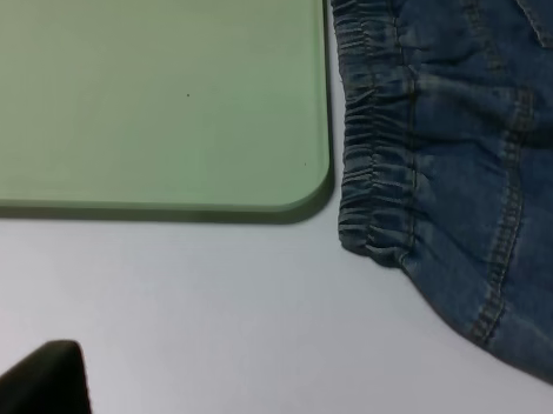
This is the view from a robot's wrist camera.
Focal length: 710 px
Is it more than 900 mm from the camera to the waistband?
No
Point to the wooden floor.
Wooden floor not visible
